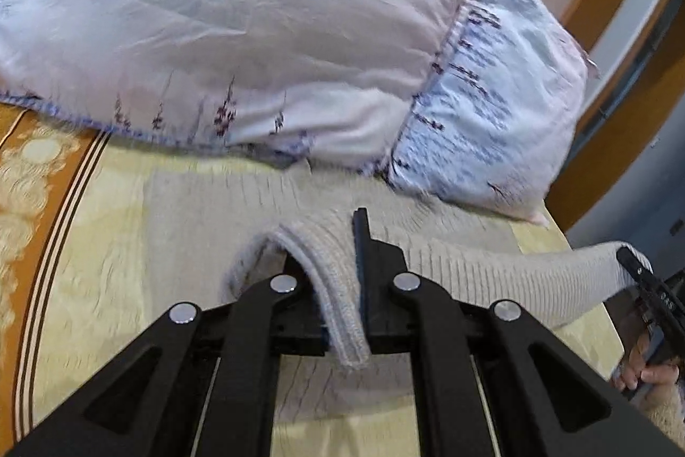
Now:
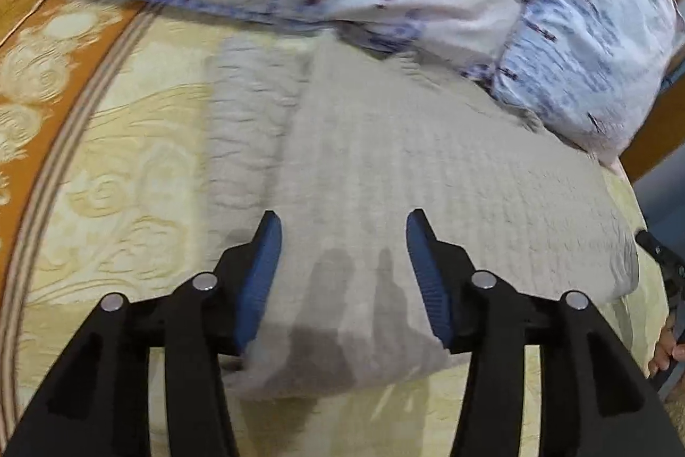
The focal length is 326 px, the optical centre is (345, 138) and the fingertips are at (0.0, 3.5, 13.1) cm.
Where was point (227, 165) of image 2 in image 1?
[161, 266]
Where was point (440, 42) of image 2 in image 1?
[328, 152]
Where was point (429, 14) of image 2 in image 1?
[316, 132]
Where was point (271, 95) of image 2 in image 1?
[190, 213]
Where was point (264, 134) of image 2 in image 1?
[186, 242]
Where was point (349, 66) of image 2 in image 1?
[252, 181]
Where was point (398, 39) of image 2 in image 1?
[294, 153]
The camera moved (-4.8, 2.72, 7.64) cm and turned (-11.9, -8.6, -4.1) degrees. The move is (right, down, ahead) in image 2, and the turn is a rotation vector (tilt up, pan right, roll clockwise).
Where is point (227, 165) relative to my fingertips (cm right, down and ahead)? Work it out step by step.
Same point in image 1: (161, 266)
Lens distortion: too large to triangulate
Depth: about 15.7 cm
Right of the camera: about -6.0 cm
Down from the camera: about 1.4 cm
Offset = (right, down, depth) - fingertips = (-6.0, 1.4, 15.7) - (0.0, 3.5, 13.1) = (-6.0, -2.1, 2.6) cm
Is that point where the fingertips would close? no
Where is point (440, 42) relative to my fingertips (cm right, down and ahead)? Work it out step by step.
Same point in image 1: (328, 152)
Lens distortion: too large to triangulate
Depth: about 27.4 cm
Right of the camera: about 8.5 cm
Down from the camera: about -8.6 cm
Offset = (right, down, depth) - fingertips = (8.5, -8.6, 27.4) - (0.0, 3.5, 13.1) = (8.5, -12.1, 14.3) cm
Is that point where the fingertips would close? no
